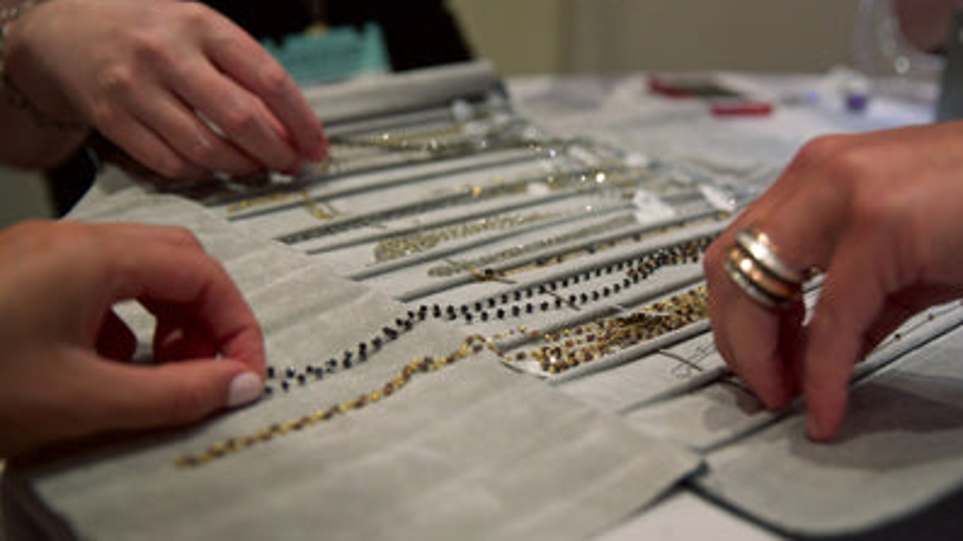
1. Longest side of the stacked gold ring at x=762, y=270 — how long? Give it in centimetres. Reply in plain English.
I make the stacked gold ring at x=762, y=270 about 2.1 cm.
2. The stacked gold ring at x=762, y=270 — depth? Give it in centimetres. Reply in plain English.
Roughly 25.7 cm.
